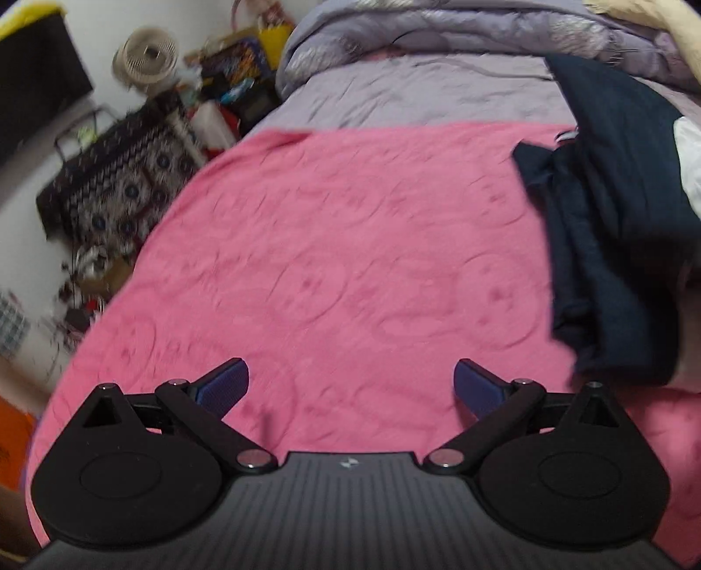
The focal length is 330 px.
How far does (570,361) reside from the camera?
0.143 metres

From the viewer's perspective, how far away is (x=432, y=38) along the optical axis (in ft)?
2.093

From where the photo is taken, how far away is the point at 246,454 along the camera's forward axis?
0.061 meters

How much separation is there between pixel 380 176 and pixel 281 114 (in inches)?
15.41

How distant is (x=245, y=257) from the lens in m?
0.274

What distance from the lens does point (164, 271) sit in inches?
11.34

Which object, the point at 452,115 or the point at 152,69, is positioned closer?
the point at 452,115

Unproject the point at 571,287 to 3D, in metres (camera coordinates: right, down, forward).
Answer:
(0.127, 0.001, 0.159)

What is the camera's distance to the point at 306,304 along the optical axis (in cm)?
22.1

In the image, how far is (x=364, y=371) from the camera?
17.5cm

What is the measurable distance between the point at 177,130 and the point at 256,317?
1.342m

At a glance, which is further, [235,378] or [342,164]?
[342,164]

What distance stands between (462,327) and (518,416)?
10.8 cm

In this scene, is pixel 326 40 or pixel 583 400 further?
pixel 326 40

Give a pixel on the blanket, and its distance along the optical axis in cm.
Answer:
(332,245), 25.8 cm

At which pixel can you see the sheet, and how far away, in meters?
[420,94], 0.481 meters

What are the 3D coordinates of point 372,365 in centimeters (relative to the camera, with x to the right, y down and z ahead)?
(1.1, 4.4, 17.7)

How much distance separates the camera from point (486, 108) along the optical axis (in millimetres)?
391

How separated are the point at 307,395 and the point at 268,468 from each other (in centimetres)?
11.6
